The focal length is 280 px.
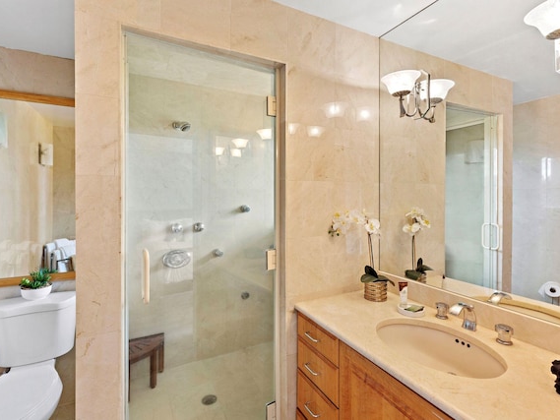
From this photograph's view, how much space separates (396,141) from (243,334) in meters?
1.51

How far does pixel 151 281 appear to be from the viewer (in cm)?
136

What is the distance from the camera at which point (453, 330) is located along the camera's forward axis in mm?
1218

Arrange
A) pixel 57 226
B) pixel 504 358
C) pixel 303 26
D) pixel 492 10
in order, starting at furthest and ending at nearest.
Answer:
pixel 57 226, pixel 303 26, pixel 492 10, pixel 504 358

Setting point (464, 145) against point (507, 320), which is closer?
point (507, 320)

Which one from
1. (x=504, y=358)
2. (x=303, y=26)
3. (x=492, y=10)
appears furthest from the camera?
(x=303, y=26)

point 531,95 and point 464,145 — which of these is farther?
point 464,145

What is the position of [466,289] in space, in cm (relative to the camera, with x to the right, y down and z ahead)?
(93, 40, 138)

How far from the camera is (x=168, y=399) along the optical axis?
55.2 inches

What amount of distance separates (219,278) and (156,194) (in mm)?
565

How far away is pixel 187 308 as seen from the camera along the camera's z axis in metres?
1.48

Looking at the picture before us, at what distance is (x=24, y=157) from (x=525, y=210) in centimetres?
286

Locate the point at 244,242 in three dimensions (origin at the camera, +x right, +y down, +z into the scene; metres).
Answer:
(-0.20, 0.19, 1.58)

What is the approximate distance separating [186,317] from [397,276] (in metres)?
1.26

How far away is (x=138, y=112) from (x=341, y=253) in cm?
134

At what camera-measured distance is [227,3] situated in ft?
4.54

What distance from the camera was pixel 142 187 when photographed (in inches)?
51.4

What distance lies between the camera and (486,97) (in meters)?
1.32

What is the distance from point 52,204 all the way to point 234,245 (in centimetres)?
141

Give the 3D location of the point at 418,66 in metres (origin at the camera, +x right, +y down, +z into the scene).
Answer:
(0.82, -0.85, 1.64)

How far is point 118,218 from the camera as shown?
3.87ft

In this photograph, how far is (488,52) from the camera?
131 centimetres

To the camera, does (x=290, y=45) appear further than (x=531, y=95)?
Yes
